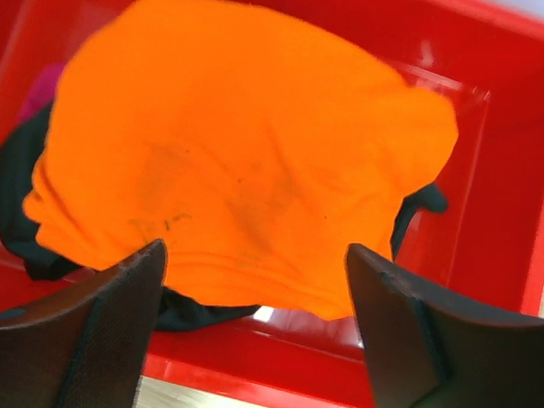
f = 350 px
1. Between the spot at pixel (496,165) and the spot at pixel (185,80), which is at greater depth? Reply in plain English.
Farther: the spot at pixel (496,165)
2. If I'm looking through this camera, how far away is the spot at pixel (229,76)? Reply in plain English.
Approximately 21 centimetres.
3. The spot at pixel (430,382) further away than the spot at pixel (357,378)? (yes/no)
No
